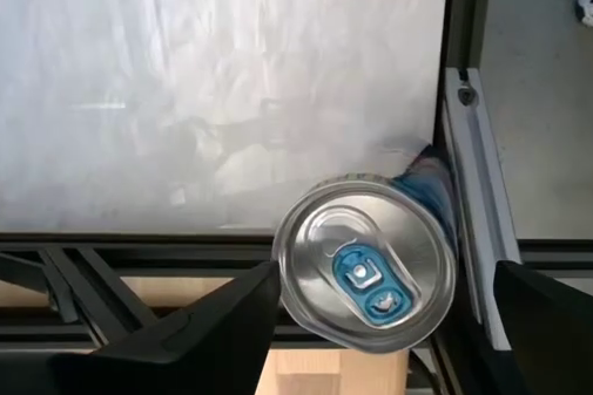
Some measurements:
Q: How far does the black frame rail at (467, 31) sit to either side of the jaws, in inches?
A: right: 2.2
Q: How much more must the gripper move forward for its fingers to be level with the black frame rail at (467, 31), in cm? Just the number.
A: 13.5
